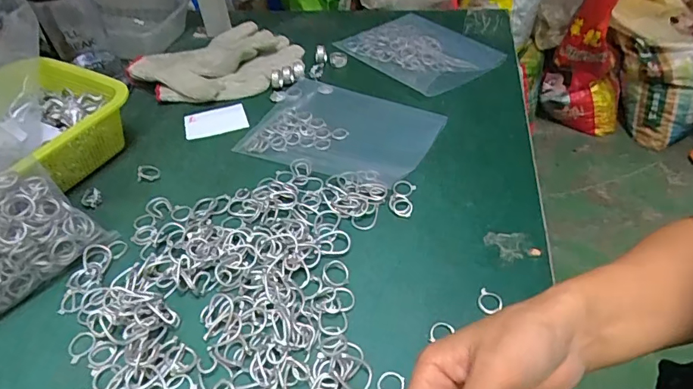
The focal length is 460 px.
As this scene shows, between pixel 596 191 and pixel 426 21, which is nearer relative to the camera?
pixel 426 21

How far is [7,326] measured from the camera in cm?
38.1

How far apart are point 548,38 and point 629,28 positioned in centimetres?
23.5

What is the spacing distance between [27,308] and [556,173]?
56.73 inches

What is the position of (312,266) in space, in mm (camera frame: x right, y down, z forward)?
(-28, 61, 391)

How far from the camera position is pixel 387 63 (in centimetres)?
63.0

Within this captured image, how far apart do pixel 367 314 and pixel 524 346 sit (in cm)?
15.3

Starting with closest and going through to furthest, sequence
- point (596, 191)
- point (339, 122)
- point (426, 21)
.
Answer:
1. point (339, 122)
2. point (426, 21)
3. point (596, 191)

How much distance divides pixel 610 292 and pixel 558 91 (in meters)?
1.526

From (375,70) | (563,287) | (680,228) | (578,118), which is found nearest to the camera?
(563,287)

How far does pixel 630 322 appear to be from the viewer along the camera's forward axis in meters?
0.276

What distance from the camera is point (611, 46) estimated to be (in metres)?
1.398

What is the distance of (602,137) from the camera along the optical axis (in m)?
1.619

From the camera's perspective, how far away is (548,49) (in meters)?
1.580

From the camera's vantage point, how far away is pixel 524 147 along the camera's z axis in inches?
19.00

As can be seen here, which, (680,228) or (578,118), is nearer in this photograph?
(680,228)

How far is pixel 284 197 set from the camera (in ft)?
1.476

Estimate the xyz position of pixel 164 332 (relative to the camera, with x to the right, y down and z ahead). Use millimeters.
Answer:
(-141, 107, 358)

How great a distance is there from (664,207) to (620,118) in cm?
35.4

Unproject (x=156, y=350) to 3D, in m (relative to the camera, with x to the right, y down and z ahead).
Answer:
(-0.143, 0.117, 0.347)

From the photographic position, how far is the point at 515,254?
391 millimetres

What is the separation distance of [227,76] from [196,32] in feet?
0.600

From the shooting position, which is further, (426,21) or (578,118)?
(578,118)
